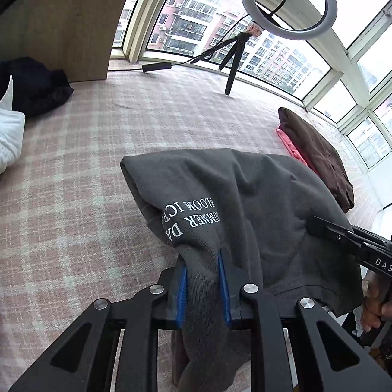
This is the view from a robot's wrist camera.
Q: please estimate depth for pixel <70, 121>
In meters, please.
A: 0.21 meters
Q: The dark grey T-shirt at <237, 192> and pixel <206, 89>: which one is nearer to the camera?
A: the dark grey T-shirt at <237, 192>
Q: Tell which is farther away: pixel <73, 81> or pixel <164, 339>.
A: pixel <73, 81>
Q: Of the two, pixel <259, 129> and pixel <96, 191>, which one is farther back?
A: pixel <259, 129>
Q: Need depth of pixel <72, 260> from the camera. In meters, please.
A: 0.13 meters
